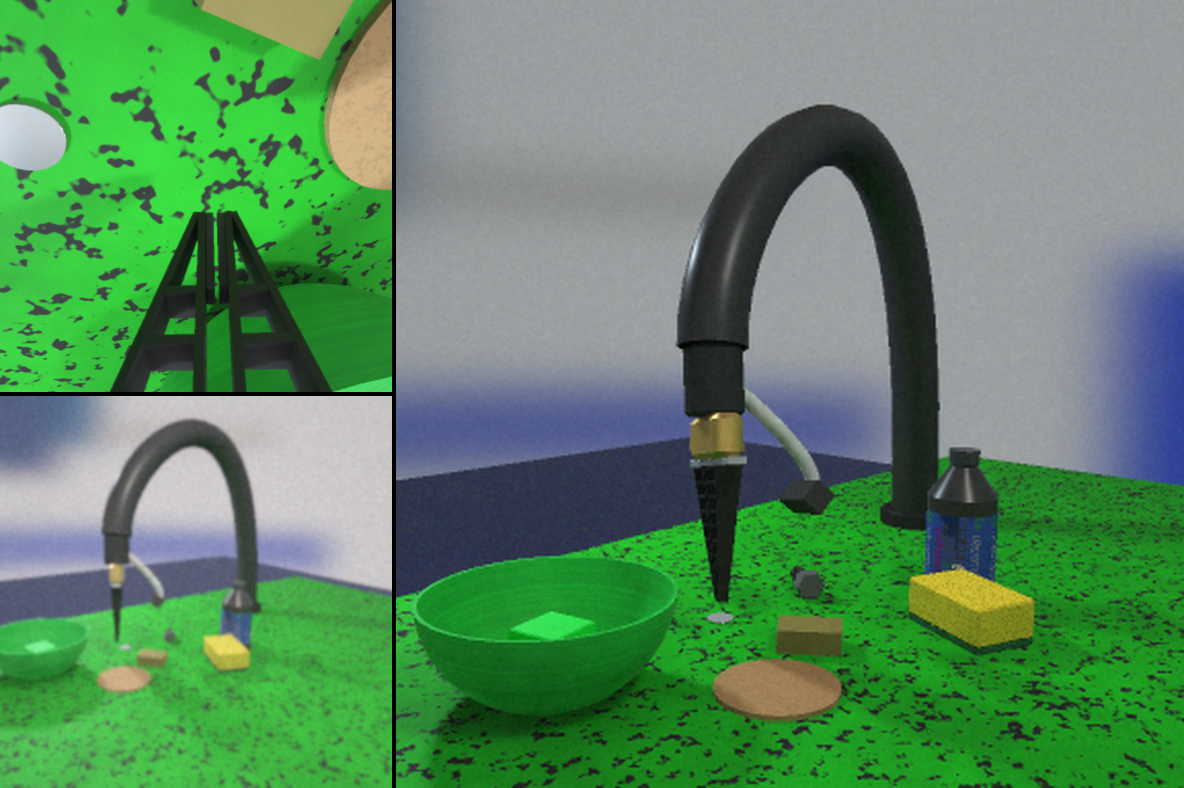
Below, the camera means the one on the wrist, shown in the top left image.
Q1. From this vantage point, how far off is the spot at pixel (307, 29) (cm)?
A1. The range from the camera to the spot at pixel (307, 29) is 8.7 cm.

Q2. What's the depth of the coin @ (24, 136) in this frame (cm)?
A2. Looking through the camera, the coin @ (24, 136) is about 11.1 cm away.

Q3. From the camera's point of view, which is nearer: the bowl @ (347, 360) or the spot at pixel (72, 381)?
A3. In the comparison between the bowl @ (347, 360) and the spot at pixel (72, 381), the closer to the camera is the bowl @ (347, 360).

